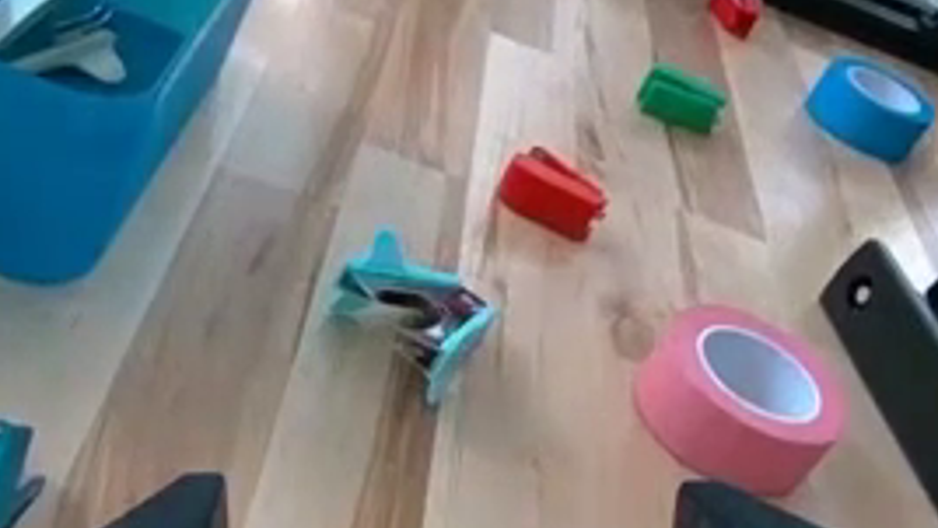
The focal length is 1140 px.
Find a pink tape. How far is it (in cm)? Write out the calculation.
Position in the image: (740, 400)
Endpoints: (659, 347), (819, 454)
Size in pixels = √((819 − 659)² + (454 − 347)²) = 192 px
Actual size ≈ 5.7 cm
Depth = focal length × actual size / size in pixels = 1140 × 5.7 / 192 = 33.8 cm
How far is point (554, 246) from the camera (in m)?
0.422
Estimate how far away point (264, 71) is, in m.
0.445
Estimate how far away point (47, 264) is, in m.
0.308
